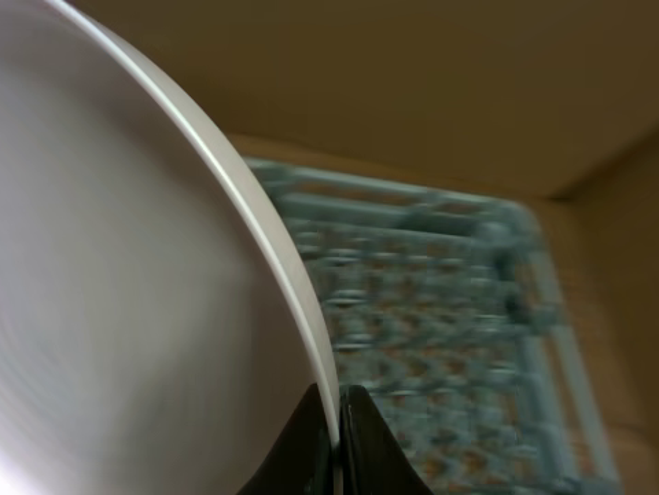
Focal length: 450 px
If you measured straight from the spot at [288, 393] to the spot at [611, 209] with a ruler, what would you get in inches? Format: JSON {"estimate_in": 28.6}
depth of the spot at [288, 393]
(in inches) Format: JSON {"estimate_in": 4.1}
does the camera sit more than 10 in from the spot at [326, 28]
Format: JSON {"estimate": true}
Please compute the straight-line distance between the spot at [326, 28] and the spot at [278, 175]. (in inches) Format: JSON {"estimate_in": 6.1}
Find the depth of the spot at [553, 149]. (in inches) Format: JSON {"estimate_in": 24.2}
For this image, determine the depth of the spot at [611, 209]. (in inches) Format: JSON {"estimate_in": 26.5}
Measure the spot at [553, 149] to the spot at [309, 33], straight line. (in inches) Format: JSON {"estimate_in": 15.0}
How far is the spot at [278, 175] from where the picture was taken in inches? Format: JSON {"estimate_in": 18.1}
